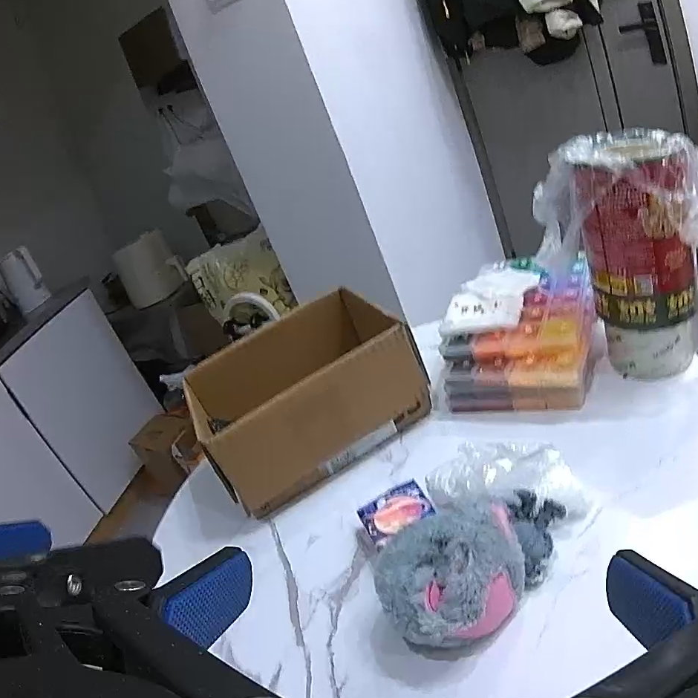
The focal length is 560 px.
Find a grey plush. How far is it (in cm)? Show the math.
Pixel: (458, 546)
Endpoints: (388, 615), (512, 541)
Size in pixels = √((512 − 388)² + (615 − 541)²) = 144 px
Real size ≈ 8.4 cm
Depth = focal length × real size / size in pixels = 560 × 8.4 / 144 = 32.7 cm
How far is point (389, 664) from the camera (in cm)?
33.3
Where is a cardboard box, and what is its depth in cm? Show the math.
Pixel: (310, 393)
Endpoints: (206, 454), (410, 335)
Size in pixels = √((410 − 206)² + (454 − 335)²) = 236 px
Real size ≈ 20.1 cm
Depth = focal length × real size / size in pixels = 560 × 20.1 / 236 = 47.7 cm
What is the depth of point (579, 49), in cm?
142.2
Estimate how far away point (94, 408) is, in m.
1.67
